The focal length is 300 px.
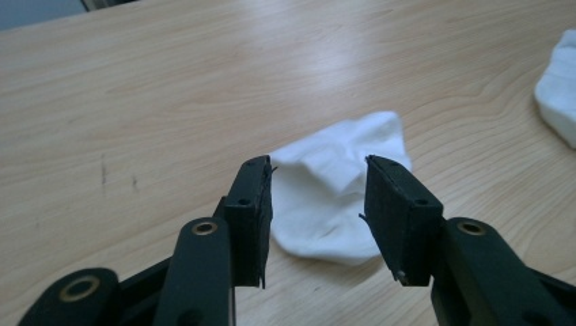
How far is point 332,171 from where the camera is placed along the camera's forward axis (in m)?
0.17

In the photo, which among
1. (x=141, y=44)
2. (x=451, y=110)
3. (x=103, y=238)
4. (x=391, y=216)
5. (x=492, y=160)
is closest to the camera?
(x=391, y=216)

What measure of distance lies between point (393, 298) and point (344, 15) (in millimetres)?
307

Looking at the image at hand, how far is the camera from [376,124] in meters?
0.21

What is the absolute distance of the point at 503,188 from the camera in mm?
195

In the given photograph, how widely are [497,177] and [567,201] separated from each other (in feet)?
0.13

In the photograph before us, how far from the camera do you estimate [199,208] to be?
7.56 inches

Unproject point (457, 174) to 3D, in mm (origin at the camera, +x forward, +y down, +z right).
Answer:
(203, 8, 118)

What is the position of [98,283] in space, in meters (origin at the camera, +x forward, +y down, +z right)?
(0.055, 0.023, -0.036)

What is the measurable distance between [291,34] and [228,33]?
7.0 cm

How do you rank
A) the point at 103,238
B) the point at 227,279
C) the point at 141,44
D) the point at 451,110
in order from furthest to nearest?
the point at 141,44 > the point at 451,110 > the point at 103,238 > the point at 227,279

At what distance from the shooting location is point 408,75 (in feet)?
0.89

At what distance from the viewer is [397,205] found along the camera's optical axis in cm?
8.0

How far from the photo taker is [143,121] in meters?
0.24

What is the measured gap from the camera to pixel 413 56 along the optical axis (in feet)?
0.94

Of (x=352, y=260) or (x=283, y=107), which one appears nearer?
(x=352, y=260)

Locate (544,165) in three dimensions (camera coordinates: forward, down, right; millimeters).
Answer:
(205, 2, 181)

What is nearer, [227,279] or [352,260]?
[227,279]

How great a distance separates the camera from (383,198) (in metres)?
0.09

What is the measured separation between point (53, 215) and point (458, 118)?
0.30m

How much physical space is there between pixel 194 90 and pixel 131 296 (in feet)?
0.75

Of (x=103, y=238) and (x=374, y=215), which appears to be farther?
(x=103, y=238)

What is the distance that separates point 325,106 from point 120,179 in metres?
0.17
